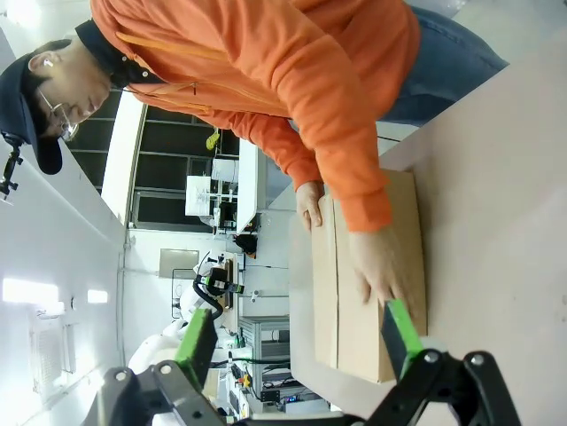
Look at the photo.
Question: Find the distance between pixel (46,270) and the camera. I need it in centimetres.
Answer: 229.2 centimetres from the camera.

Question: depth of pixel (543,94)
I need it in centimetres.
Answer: Approximately 28.5 centimetres.

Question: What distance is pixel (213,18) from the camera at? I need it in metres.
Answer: Roughly 0.367 metres.

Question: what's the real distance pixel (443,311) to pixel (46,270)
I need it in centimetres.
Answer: Approximately 301.0 centimetres.

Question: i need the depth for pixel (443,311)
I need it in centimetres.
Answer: Maybe 45.0 centimetres.

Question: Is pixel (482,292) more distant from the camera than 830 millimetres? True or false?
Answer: False

